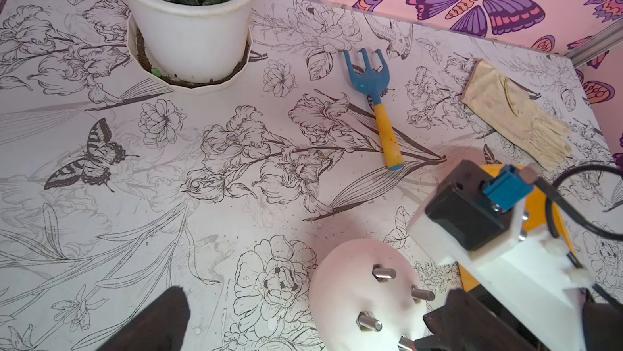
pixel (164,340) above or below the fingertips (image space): below
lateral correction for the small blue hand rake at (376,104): right
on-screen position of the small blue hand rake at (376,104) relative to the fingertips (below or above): above
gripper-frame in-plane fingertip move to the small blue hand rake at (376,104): right by 3.8 inches and down by 1.8 inches
